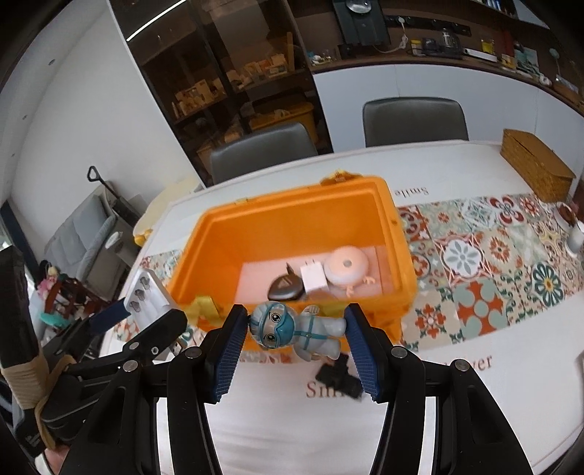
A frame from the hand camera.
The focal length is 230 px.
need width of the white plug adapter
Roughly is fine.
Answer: 4 centimeters.
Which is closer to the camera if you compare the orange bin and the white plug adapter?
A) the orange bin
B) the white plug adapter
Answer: A) the orange bin
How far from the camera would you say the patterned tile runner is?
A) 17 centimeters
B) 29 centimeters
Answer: B) 29 centimeters
